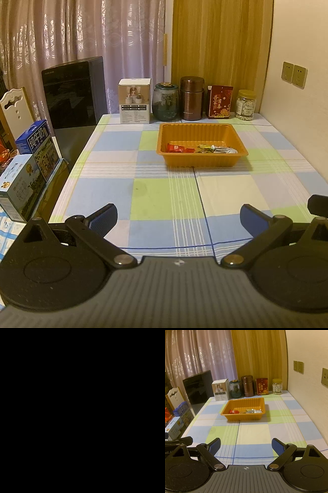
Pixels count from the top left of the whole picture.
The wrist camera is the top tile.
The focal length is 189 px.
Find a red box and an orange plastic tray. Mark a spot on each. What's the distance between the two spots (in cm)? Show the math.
Red box: pixel (220, 102), depth ≈ 83.7 cm
Orange plastic tray: pixel (201, 131), depth ≈ 69.9 cm
Offset in the image plane ≈ 19.7 cm
Depth offset = 83.7 - 69.9 = 13.8 cm
Distance = √(offset in the image plane² + depth offset²) = √(19.7² + 13.8²) = 24.1 cm
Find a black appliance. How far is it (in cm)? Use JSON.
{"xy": [74, 93], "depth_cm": 86.9}
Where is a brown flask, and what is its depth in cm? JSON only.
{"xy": [192, 98], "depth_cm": 81.2}
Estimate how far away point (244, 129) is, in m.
0.82
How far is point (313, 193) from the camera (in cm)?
48.0
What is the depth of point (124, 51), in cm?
143.7
